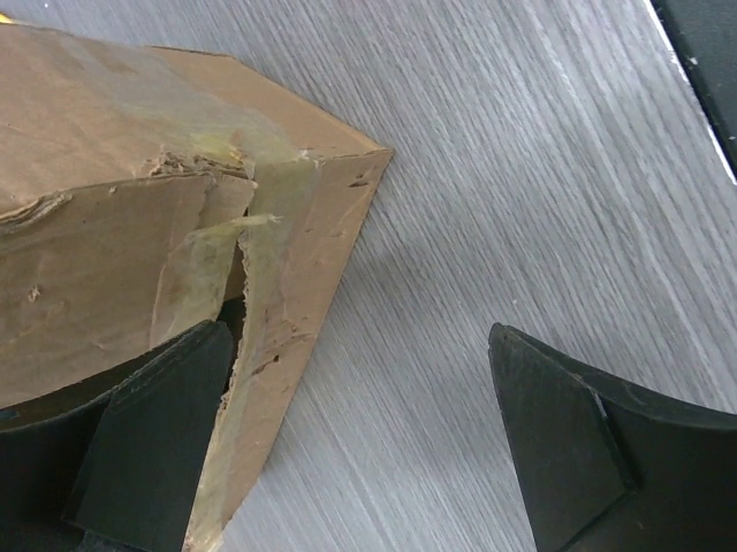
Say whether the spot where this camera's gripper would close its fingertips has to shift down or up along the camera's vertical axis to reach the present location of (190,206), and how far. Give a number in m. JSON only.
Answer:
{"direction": "up", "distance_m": 0.039}

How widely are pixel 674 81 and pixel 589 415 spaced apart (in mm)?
117

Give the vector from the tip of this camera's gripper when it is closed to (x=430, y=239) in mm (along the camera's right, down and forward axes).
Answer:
(30, -36, 54)

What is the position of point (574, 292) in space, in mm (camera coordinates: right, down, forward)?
(80, 6, 177)

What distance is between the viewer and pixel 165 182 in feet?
0.383

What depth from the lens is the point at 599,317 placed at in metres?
0.174

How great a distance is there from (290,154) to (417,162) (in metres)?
0.064

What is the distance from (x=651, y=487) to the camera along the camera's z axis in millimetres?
68

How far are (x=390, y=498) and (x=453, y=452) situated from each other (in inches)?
2.43

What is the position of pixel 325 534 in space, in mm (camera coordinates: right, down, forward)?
(-31, 180, 315)

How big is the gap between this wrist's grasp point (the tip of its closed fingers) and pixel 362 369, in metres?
0.105

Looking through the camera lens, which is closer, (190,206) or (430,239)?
(190,206)

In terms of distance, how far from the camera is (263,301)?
18.2 cm

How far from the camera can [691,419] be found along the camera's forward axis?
73 mm

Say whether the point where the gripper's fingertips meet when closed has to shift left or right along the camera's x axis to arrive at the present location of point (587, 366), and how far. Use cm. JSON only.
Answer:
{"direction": "right", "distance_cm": 5.5}

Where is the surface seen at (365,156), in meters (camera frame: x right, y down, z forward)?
(-0.002, -0.050, 0.185)

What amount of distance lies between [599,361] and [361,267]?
11.5 cm

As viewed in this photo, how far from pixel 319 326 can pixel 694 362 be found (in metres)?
0.171

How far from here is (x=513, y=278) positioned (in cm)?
18.8

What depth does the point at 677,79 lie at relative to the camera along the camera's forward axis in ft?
0.461

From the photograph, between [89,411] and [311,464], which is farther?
[311,464]

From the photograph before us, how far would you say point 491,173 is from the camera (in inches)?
7.09

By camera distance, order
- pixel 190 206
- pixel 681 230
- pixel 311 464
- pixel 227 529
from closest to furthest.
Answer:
pixel 190 206 < pixel 681 230 < pixel 311 464 < pixel 227 529

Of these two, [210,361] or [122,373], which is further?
[210,361]

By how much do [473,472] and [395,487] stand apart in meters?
0.056

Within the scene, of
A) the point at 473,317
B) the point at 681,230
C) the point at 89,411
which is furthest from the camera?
the point at 473,317

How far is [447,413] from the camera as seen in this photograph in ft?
0.745
